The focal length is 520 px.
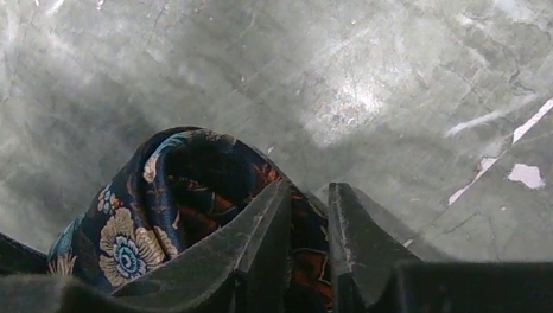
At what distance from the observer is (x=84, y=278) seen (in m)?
0.141

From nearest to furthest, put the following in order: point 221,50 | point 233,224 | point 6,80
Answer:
point 233,224 < point 221,50 < point 6,80

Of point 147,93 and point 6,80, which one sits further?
point 6,80

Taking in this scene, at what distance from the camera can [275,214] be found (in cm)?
12.4

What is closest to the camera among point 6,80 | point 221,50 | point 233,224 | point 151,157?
point 233,224

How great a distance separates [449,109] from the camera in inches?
5.18

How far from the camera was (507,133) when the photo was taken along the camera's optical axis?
126mm

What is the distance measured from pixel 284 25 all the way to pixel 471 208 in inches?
2.88

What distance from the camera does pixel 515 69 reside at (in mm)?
121

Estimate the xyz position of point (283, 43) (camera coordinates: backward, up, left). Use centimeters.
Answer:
(-14.8, 3.3, -0.2)

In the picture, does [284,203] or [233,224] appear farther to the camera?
[284,203]

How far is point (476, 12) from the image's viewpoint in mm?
121

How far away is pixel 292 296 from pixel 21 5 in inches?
5.59

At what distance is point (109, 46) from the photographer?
178 millimetres

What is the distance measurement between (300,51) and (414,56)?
33 millimetres

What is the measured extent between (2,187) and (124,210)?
0.399ft

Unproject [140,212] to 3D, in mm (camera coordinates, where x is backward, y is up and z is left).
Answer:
(-129, -13, 32)

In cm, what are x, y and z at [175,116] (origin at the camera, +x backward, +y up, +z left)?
(-17.4, 1.3, 3.3)

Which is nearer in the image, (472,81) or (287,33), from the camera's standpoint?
(472,81)

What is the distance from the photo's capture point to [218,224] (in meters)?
0.144

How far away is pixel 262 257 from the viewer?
103 millimetres

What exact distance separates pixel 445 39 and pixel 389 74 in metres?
0.017

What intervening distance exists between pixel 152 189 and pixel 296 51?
0.180 ft
